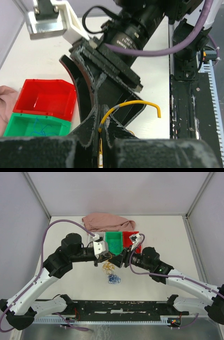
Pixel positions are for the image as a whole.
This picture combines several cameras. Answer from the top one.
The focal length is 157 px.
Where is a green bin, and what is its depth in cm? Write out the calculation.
Position in the image: (15, 125)
Edges: (7, 124), (70, 124)
Size in pixels = 70 − 7 = 63 px
Real size ≈ 18.7 cm
Depth = focal length × real size / size in pixels = 157 × 18.7 / 63 = 46.6 cm
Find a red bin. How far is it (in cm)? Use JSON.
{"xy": [46, 98], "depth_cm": 57.4}
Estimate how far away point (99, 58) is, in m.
0.15
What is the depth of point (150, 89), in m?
0.51
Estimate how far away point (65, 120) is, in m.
0.47
